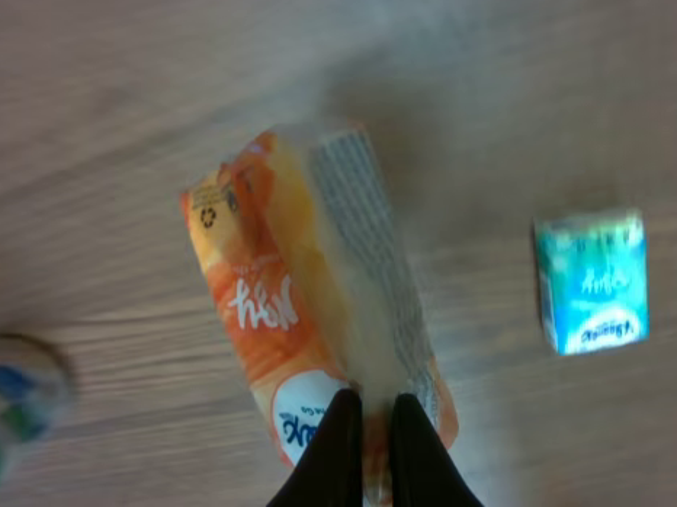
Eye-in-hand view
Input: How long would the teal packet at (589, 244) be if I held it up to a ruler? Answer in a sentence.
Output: That's around 7.6 cm.
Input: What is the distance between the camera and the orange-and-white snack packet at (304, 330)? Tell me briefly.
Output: Maybe 8.8 cm.
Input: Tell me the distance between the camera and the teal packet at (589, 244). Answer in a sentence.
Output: The teal packet at (589, 244) sits about 24.4 cm away.
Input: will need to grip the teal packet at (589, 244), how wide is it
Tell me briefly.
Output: Maybe 5.4 cm.
